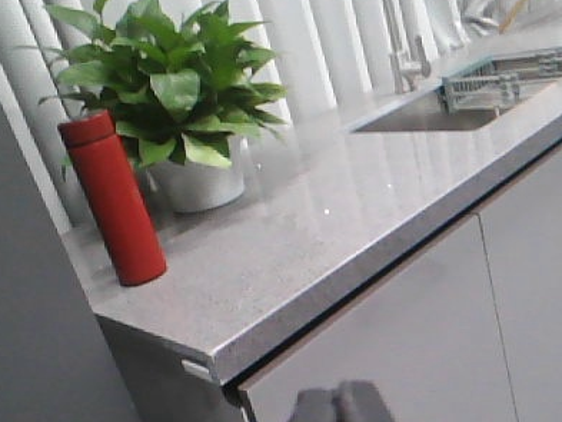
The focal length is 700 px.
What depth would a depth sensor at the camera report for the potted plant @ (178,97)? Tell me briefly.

Approximately 40.3 in.

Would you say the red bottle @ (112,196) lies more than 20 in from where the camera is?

Yes.

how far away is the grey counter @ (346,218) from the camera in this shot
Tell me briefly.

Somewhere near 39.0 in.

